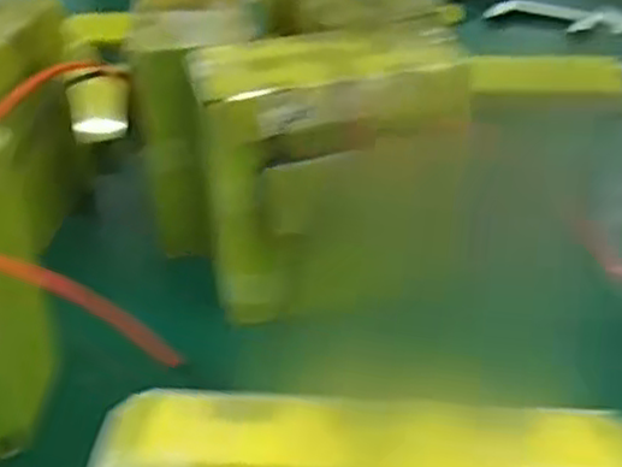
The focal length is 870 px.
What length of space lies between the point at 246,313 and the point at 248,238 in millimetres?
53

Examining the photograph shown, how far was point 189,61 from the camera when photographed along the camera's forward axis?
46.2cm

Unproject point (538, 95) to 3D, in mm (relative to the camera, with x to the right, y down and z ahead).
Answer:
(137, -83, 528)

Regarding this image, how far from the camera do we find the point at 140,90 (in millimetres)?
516

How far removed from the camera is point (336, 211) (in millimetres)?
467

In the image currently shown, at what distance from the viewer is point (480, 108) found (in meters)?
0.531

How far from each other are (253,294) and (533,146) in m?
0.195

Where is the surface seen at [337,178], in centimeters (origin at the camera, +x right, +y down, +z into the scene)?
(1.4, -2.9, 46.0)

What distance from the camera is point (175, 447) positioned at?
0.754 ft

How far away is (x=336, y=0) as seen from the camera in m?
0.539

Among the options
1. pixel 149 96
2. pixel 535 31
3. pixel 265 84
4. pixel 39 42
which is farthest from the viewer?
pixel 535 31

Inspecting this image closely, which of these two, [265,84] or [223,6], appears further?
[223,6]

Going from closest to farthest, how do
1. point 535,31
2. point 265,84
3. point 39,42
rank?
point 265,84 < point 39,42 < point 535,31

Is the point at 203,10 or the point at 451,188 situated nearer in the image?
the point at 451,188

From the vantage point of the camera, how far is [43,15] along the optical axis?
0.572 metres

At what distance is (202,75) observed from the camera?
1.469ft

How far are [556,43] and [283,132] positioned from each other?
20.01 inches

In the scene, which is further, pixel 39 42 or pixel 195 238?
pixel 39 42

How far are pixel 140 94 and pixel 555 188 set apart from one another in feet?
0.850

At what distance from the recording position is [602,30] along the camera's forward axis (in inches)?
33.37

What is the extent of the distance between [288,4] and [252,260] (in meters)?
0.170

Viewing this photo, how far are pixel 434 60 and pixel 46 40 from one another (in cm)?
27.6

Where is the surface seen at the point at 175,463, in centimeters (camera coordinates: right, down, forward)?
(-3.5, 6.0, 22.5)
